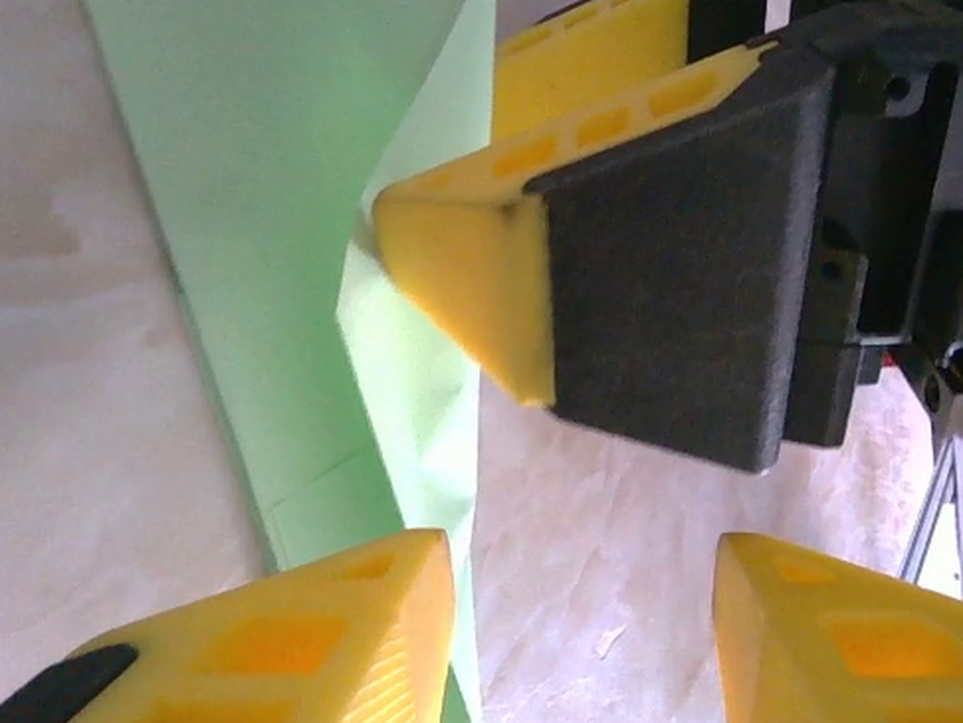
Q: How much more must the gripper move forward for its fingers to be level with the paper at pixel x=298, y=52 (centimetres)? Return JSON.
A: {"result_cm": 7.8}
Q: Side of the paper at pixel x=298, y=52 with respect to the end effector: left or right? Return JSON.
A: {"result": "left"}
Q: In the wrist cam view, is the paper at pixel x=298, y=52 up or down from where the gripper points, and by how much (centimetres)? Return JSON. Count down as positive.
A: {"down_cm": -4.8}
